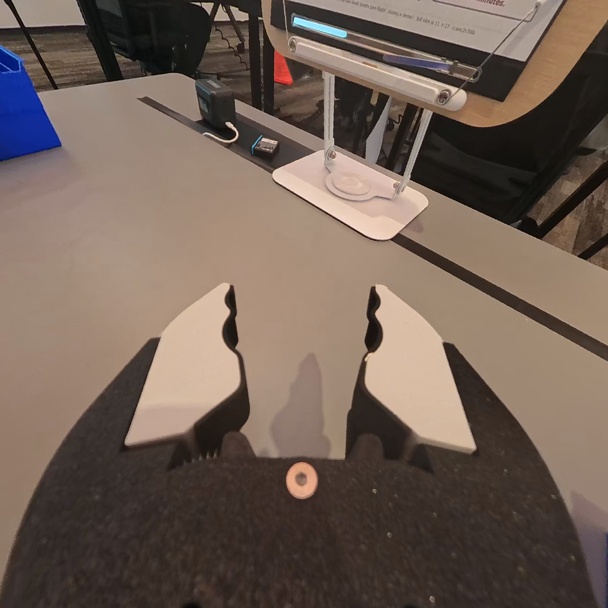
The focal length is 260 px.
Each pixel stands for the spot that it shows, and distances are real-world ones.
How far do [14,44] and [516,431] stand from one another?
5215 millimetres

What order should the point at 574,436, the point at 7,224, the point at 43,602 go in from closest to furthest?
the point at 43,602, the point at 574,436, the point at 7,224

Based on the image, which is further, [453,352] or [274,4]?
[274,4]

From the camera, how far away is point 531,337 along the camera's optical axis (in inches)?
11.07

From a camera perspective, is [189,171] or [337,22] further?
[189,171]

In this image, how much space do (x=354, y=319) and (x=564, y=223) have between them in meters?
2.498

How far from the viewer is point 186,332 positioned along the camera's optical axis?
0.298 feet

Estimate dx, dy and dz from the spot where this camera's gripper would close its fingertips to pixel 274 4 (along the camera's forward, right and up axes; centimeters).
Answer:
(15.5, -3.5, 34.2)

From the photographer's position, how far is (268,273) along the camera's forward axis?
0.296 metres

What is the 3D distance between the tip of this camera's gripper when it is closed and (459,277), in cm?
27.1

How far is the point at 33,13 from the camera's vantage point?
3.040 meters

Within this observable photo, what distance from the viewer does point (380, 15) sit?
0.245 meters

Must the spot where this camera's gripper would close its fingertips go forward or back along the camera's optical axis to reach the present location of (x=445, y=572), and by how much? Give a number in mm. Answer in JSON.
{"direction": "back", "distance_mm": 104}

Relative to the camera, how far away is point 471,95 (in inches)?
9.42

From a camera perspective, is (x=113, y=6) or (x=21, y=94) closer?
(x=21, y=94)

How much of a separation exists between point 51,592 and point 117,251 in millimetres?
325

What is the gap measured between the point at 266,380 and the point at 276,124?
551 millimetres

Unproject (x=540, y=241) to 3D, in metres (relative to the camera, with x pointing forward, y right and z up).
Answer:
(0.390, 0.361, 0.095)

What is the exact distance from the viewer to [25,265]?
0.268 m

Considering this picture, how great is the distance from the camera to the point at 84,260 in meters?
0.280

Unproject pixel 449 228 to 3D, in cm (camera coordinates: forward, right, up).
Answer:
(38.6, 21.9, 11.4)

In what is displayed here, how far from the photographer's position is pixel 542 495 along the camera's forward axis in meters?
0.051

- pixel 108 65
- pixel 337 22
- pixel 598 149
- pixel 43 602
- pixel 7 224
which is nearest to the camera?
pixel 43 602

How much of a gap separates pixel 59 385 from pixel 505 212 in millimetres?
1331

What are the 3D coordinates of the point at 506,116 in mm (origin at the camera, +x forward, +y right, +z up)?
(235, 186, 172)

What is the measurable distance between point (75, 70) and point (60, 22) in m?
1.523

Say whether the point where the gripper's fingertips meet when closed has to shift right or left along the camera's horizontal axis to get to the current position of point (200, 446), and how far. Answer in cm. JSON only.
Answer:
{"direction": "left", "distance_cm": 2.6}
